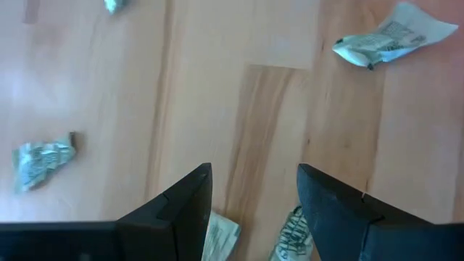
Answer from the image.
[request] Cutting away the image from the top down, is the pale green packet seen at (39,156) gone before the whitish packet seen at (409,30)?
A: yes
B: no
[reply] B: no
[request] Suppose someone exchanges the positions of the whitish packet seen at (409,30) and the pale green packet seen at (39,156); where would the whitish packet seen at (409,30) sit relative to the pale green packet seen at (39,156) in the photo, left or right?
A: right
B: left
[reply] B: left
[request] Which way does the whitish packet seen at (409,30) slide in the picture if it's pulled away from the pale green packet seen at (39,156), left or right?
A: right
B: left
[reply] A: right
